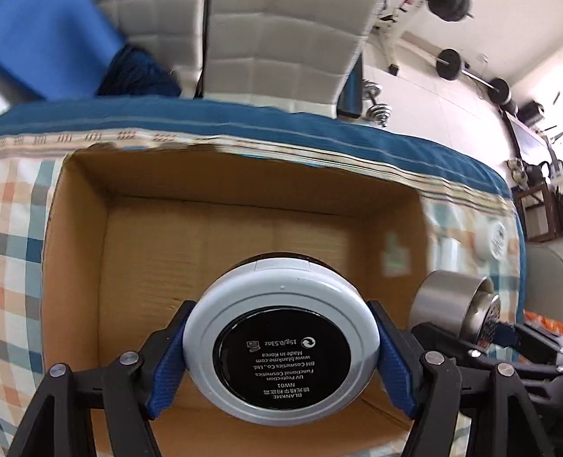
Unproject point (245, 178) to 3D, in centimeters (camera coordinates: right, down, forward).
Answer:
(-3.4, -4.8, 25.3)

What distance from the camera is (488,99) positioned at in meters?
1.857

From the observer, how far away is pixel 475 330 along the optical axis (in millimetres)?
123

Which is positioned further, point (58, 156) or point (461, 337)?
point (58, 156)

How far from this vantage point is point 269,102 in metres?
0.729

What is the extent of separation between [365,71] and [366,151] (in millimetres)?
1447

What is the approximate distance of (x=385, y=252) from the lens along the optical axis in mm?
287

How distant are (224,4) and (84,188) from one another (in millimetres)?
511

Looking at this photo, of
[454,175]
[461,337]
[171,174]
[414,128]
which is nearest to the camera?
[461,337]

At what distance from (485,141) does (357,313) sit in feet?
7.842

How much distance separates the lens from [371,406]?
0.806ft

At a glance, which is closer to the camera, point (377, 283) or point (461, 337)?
point (461, 337)

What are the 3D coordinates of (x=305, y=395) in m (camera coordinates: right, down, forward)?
(0.010, 0.066, 0.091)

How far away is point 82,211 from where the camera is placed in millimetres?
210

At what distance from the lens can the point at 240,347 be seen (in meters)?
0.089

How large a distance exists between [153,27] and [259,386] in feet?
2.788

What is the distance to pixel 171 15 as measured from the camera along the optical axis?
19.83 inches

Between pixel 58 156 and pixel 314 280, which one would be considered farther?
pixel 58 156

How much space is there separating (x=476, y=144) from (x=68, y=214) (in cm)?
229.7

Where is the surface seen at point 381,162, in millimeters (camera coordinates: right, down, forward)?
(148, -97, 369)

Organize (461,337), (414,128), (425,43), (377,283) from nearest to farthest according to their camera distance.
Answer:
(461,337) < (377,283) < (414,128) < (425,43)

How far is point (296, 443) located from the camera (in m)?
0.184

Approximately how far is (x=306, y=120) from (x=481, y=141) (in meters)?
2.078
